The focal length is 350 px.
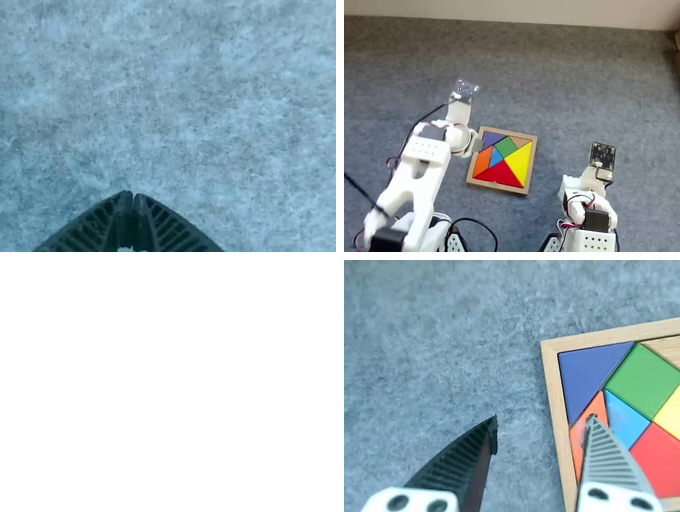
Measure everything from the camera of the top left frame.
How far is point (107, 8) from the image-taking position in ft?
0.496

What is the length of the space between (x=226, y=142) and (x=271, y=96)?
26 millimetres

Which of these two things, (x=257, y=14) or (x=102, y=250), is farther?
(x=257, y=14)

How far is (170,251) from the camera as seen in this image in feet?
0.310

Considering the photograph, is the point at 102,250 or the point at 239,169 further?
the point at 239,169

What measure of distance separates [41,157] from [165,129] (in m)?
0.052

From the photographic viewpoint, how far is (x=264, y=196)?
5.31 inches

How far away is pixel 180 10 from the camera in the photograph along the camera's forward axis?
15.0cm

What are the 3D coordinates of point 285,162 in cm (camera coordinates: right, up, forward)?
(4.5, -1.4, 13.7)

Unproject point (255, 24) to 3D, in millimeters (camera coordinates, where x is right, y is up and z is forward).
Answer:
(36, 42, 147)

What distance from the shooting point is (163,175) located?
5.43 inches

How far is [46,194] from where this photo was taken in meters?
0.138

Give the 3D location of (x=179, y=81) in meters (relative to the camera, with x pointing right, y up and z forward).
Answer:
(0.005, 0.018, 0.144)

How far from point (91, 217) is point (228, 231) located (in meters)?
0.054

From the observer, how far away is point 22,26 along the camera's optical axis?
152mm

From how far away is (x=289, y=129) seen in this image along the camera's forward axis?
13.9 centimetres

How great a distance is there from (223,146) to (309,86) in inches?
1.63

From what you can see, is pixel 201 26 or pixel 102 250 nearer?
pixel 102 250

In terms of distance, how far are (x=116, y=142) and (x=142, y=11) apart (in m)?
0.057

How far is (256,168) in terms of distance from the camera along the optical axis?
137 mm

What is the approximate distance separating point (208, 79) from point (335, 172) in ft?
0.198
